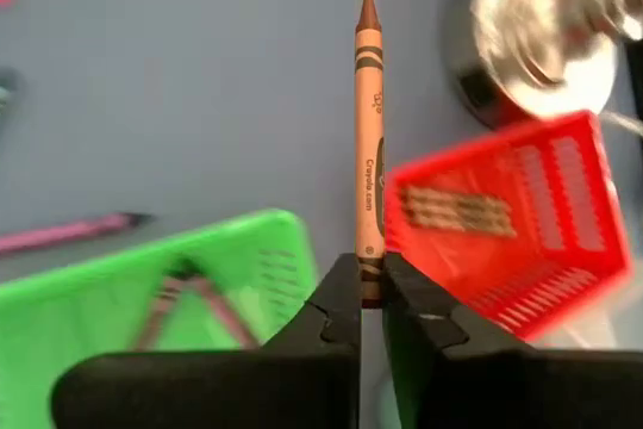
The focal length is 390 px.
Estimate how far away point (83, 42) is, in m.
0.188
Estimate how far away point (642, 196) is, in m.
0.332
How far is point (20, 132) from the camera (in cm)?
17.8
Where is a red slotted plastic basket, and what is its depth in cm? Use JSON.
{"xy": [523, 275], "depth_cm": 27.1}
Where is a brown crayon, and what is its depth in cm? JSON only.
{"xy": [370, 123], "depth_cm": 10.7}
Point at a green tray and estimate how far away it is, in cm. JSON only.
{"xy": [55, 317], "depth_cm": 17.9}
